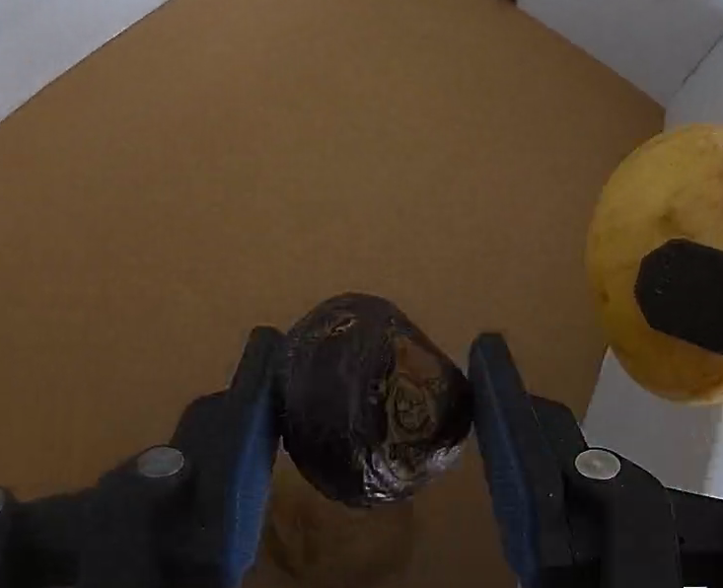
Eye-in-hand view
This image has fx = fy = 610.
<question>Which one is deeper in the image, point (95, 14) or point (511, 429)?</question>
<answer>Point (95, 14).</answer>
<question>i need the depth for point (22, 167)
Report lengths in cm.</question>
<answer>Around 22.7 cm.</answer>
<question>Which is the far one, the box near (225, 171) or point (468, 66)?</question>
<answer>Point (468, 66).</answer>
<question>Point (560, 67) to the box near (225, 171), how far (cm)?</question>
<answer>Around 23.8 cm.</answer>
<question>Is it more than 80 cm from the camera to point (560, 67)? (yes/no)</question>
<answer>No.</answer>
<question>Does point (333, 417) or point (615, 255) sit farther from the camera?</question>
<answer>Point (615, 255).</answer>
